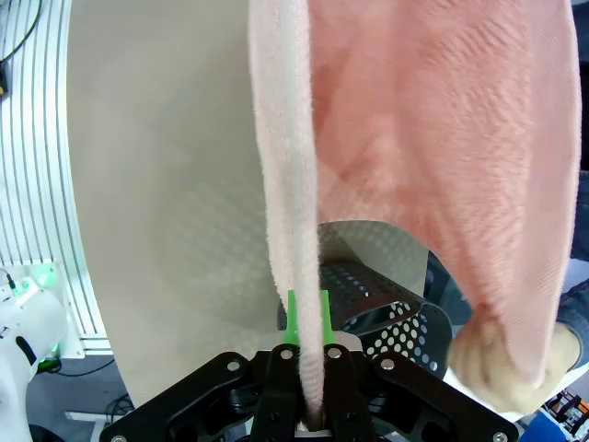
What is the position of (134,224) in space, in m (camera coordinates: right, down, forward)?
(-0.242, -0.004, 0.463)

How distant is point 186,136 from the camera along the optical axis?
1.469ft

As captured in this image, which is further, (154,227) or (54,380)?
(54,380)

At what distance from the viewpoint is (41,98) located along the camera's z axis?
48.2 centimetres

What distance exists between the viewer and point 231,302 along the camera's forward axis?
1.742ft

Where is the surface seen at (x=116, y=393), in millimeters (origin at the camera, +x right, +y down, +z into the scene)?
(-995, 927, 1505)

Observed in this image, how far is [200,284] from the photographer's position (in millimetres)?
511

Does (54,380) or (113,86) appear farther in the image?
(54,380)

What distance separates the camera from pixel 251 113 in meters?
0.459

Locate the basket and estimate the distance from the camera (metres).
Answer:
(386, 304), 0.350 metres

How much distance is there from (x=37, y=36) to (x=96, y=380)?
1.695m

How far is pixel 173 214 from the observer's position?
47.3 centimetres

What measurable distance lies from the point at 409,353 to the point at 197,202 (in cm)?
41.3

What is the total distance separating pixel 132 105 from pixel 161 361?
43.0cm

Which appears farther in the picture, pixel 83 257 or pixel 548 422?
pixel 548 422

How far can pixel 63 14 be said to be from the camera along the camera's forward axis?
44.2 centimetres

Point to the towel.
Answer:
(433,120)

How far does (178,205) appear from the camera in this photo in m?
0.471

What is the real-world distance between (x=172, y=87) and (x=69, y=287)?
481 millimetres
